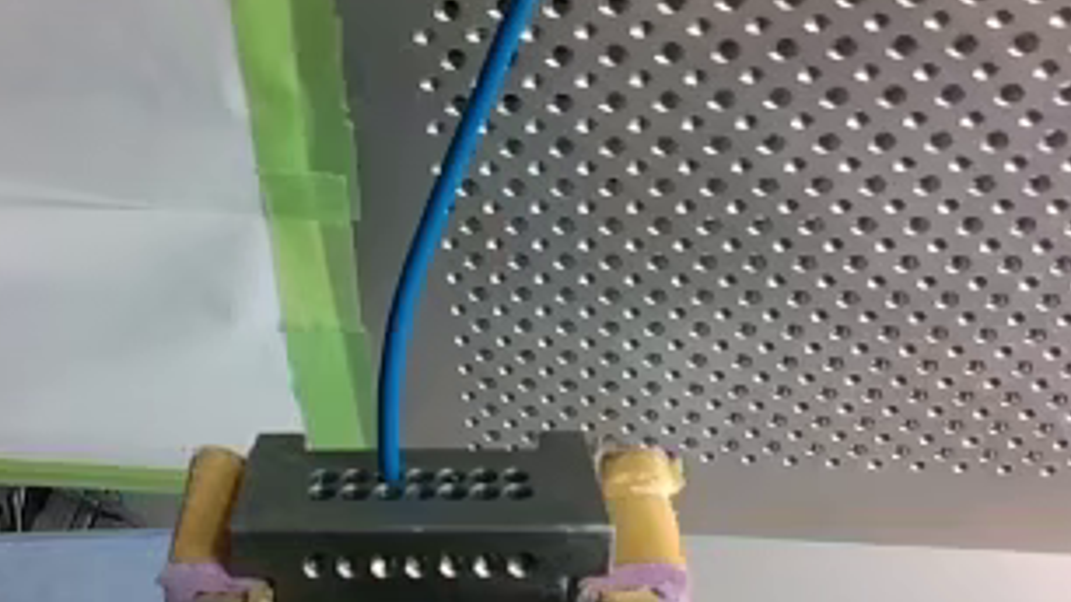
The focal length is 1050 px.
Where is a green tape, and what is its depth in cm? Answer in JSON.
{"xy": [313, 222], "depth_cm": 46.8}
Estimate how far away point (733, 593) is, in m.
0.641
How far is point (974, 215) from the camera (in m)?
0.419
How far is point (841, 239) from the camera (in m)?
0.436
